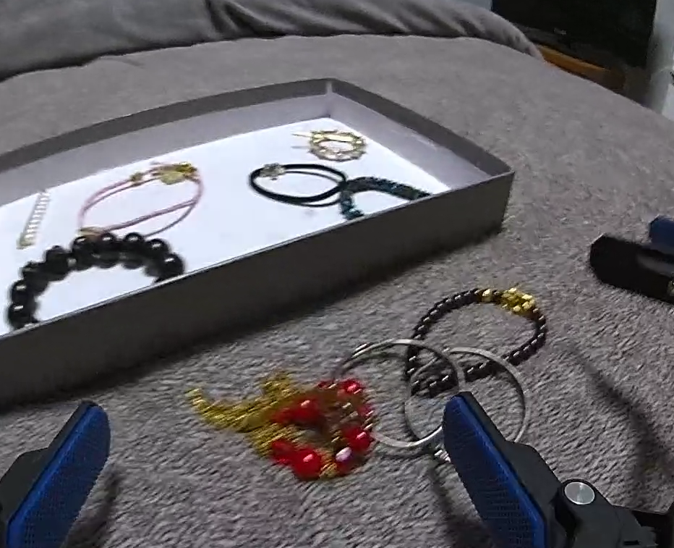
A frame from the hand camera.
Depth reading at the spot at pixel <293, 256>?
Answer:
16.7 centimetres
Which is closer to the camera if you compare the spot at pixel <155, 433> and the spot at pixel <536, 314>?
Answer:
the spot at pixel <155, 433>
Give the depth of the spot at pixel <388, 427> relative to the camera.
Answer:
14.3 centimetres
Depth ordering question: the spot at pixel <378, 534> in front of the spot at pixel <235, 134> relative to the camera? Write 1 for yes and 0 for no.
Answer:
1
Check whether the distance from the camera to the spot at pixel <288, 410> is below 33 centimetres. Write 1 for yes and 0 for no.
Answer:
1
If you measured straight from the spot at pixel <536, 314> to the spot at pixel <288, 410> with a ruler, what would you get?
Answer:
12.0 centimetres
